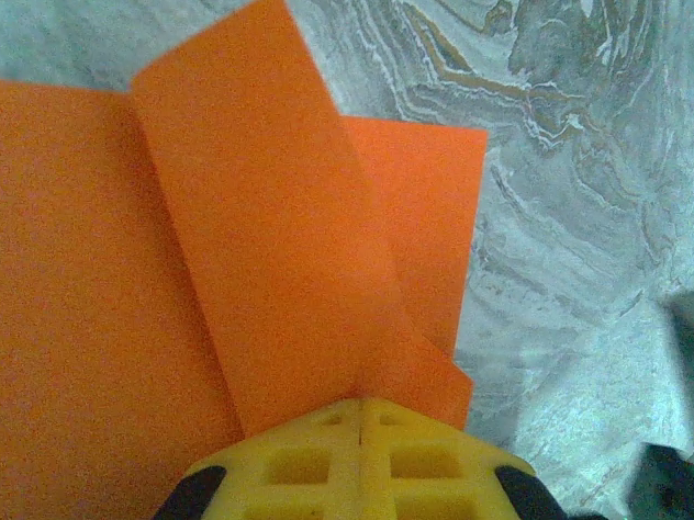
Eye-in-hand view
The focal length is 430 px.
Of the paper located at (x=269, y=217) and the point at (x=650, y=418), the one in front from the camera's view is the paper located at (x=269, y=217).
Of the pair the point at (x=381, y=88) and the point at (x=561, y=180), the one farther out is the point at (x=561, y=180).
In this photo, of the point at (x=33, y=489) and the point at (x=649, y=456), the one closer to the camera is the point at (x=33, y=489).
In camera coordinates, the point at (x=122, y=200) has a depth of 5.5 cm.
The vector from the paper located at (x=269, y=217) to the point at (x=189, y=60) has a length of 2.2 cm.
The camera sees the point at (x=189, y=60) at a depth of 5.2 cm.
